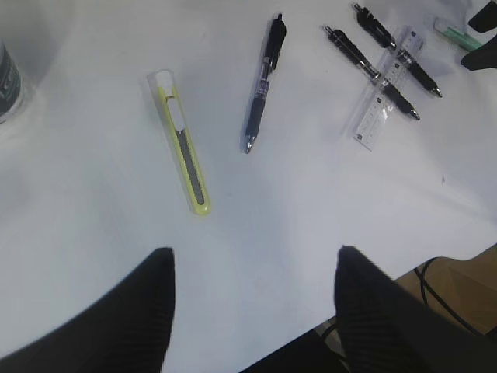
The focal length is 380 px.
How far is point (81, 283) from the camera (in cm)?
29.5
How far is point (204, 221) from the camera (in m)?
0.335
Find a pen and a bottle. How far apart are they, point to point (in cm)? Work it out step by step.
Pen: pixel (278, 30), depth ~ 37.8 cm
Bottle: pixel (11, 92), depth ~ 25.4 cm
Offset in the image plane ~ 20.5 cm
Depth offset = 37.8 - 25.4 = 12.4 cm
Straight-line distance = sqrt(offset in the image plane**2 + depth offset**2) = sqrt(20.5**2 + 12.4**2) = 24.0 cm
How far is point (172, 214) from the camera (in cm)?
32.6
